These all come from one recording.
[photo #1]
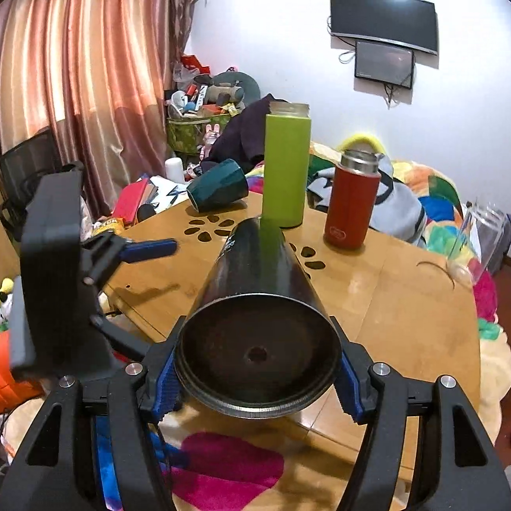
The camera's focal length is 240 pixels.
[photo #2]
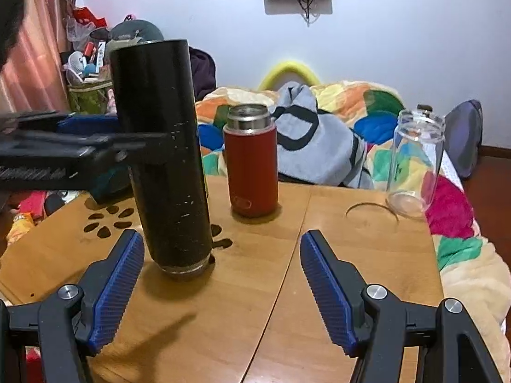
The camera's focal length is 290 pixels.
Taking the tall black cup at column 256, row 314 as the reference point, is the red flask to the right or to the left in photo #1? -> right
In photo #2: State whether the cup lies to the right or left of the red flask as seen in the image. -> left
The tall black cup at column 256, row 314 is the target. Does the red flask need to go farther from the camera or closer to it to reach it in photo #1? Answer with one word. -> closer
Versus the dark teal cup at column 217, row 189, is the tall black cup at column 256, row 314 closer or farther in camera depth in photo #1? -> closer
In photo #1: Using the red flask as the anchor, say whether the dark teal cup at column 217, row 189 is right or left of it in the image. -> left
